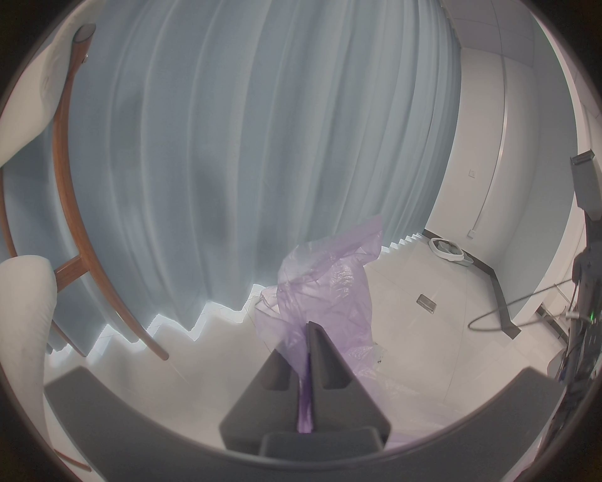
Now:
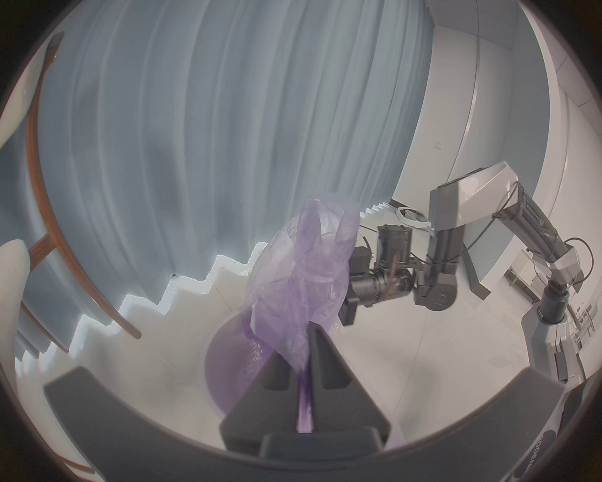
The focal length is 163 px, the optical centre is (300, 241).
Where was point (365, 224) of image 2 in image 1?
[397, 255]
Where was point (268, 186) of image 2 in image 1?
[311, 220]
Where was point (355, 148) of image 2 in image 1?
[395, 182]
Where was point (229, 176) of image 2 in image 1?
[276, 210]
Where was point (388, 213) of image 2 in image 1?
[420, 244]
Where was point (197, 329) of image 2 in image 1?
[229, 360]
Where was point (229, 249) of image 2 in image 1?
[267, 279]
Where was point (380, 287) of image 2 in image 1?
moved
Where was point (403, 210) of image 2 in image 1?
[436, 241]
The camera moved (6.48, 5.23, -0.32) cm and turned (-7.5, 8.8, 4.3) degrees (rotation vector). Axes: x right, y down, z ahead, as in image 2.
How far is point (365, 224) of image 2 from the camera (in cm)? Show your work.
Same point in image 1: (397, 255)
Lens distortion: too large to triangulate
Depth by eye ≈ 127.1 cm
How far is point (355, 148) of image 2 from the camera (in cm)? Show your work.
Same point in image 1: (395, 182)
Lens distortion: too large to triangulate
Depth by eye ≈ 81.8 cm
